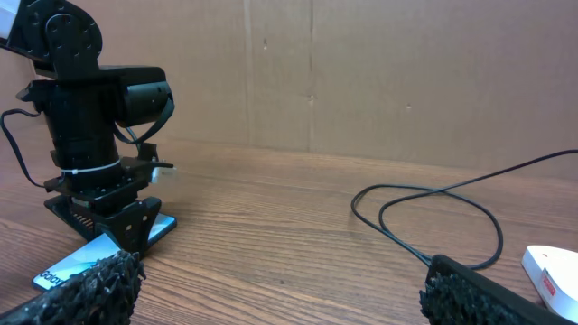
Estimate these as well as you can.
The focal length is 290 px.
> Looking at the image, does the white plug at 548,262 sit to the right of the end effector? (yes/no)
Yes.
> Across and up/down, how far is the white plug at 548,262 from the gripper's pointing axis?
Shift 28 centimeters to the right and 16 centimeters down.
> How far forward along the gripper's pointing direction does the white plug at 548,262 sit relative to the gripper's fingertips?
About 17 centimeters along the axis.
